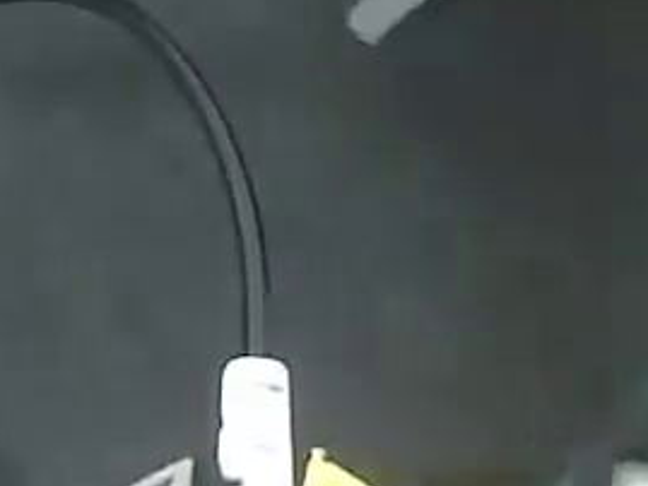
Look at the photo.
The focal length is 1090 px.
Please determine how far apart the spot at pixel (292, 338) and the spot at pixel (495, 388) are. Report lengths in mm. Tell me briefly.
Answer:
Looks like 41 mm.
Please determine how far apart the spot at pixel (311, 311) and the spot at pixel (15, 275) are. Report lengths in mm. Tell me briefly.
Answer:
Looks like 60 mm.
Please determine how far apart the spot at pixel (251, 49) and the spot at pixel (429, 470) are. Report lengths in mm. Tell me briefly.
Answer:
Looks like 90 mm.
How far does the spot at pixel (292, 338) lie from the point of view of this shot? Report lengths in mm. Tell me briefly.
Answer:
217 mm, roughly.
